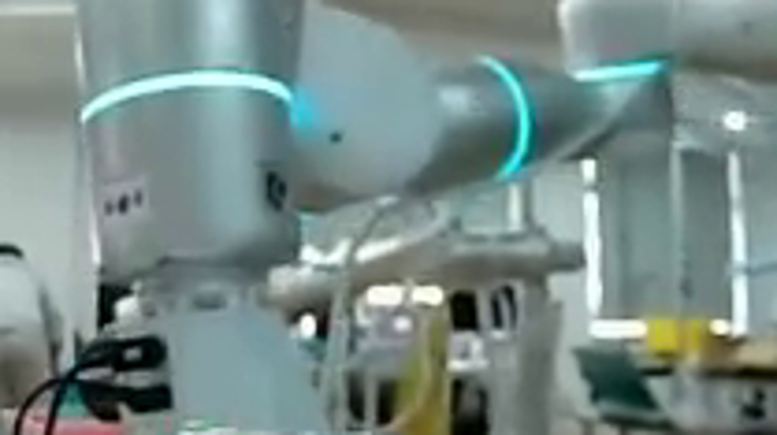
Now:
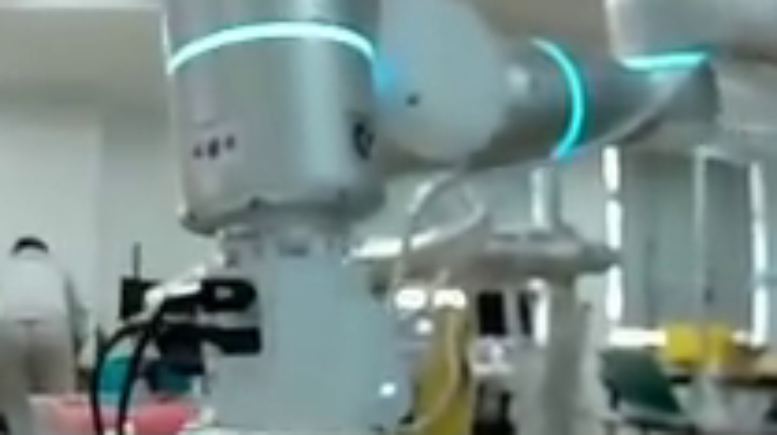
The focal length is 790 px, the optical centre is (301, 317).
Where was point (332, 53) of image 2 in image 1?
[244, 101]
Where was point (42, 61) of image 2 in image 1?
[15, 67]
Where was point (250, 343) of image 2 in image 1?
[162, 400]
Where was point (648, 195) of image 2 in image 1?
[622, 187]
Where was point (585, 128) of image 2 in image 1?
[532, 146]
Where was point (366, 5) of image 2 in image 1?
[283, 47]
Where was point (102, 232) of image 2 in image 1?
[77, 236]
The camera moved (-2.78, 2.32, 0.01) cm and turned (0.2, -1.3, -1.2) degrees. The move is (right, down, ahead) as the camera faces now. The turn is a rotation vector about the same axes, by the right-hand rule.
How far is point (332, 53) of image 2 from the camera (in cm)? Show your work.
In image 1: (244, 101)
Lens distortion: too large to triangulate
Depth by eye ≈ 33.0 cm
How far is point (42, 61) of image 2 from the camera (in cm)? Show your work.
In image 1: (15, 67)
Lens distortion: too large to triangulate
Depth by eye ≈ 426.9 cm
